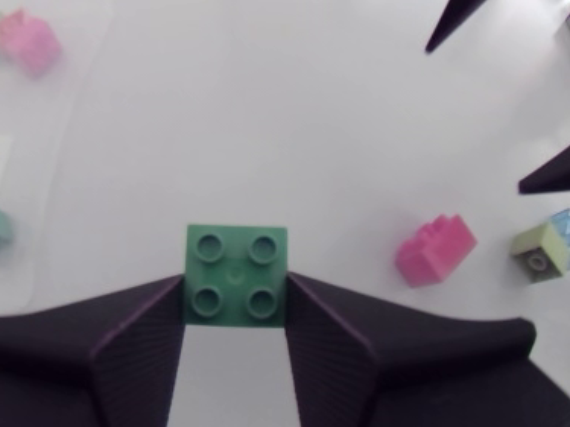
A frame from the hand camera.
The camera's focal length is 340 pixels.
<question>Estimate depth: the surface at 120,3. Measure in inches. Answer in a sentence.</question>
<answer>The distance between the lens and the surface at 120,3 is 8.4in.</answer>
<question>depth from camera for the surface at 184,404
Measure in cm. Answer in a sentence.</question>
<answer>The distance from the camera to the surface at 184,404 is 14.5cm.</answer>
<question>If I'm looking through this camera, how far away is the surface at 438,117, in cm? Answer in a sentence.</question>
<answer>From where the picture was taken, the surface at 438,117 is about 21.3cm away.</answer>
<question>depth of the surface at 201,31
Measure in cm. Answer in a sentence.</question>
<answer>The distance from the camera to the surface at 201,31 is 21.1cm.</answer>
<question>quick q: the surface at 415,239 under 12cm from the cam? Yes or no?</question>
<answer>No</answer>
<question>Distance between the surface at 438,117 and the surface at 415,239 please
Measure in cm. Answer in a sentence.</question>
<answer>The estimated distance from the surface at 415,239 to the surface at 438,117 is 9.8cm.</answer>
